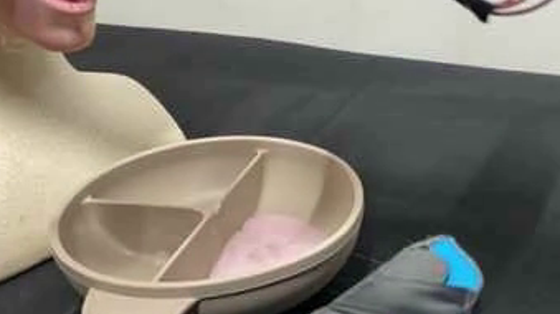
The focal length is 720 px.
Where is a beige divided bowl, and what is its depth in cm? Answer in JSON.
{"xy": [142, 235], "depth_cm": 41.6}
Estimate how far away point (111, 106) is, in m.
0.503
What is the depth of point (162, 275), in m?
0.352
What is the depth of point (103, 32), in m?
0.764
